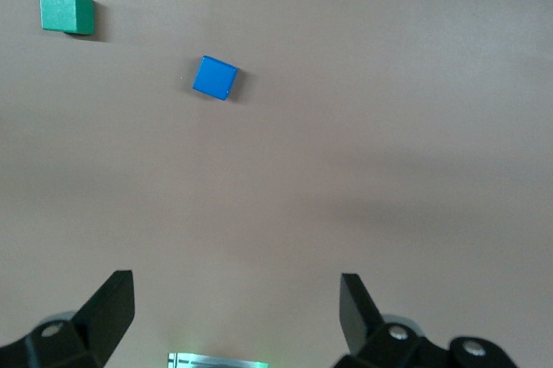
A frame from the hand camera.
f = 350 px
Determine how far the end effector tips are from the blue block located at 216,74. Give it in centimetres. 38.3 cm
